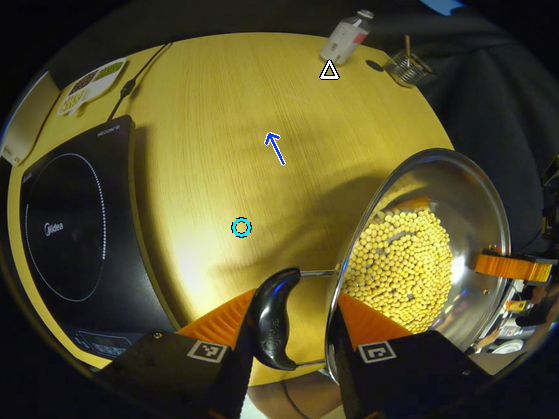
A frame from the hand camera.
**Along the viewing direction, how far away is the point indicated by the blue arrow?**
~17.6 cm.

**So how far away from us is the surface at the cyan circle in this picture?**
~16.2 cm.

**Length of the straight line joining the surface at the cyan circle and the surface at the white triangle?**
~25.4 cm.

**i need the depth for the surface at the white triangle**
~20.9 cm.

